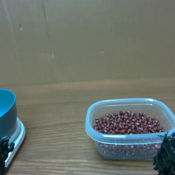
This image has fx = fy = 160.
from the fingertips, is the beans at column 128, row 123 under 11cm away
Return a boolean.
false
